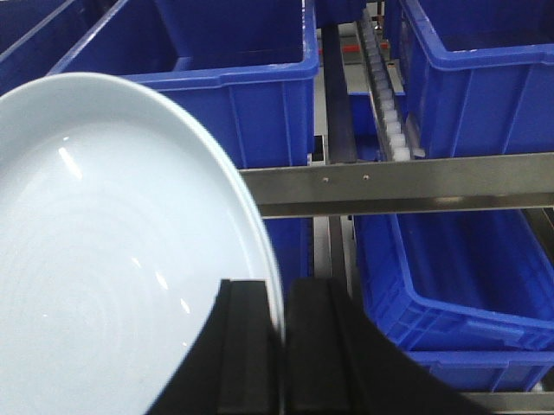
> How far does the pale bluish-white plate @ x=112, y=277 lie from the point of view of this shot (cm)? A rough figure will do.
15 centimeters
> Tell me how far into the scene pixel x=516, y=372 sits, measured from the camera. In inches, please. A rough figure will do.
35 inches
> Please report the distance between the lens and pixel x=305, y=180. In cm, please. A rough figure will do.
61 centimeters
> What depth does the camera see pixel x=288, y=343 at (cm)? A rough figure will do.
9 centimeters
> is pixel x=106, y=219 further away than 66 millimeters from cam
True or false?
true
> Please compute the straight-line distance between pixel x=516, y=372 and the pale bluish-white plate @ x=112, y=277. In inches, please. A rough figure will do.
39 inches
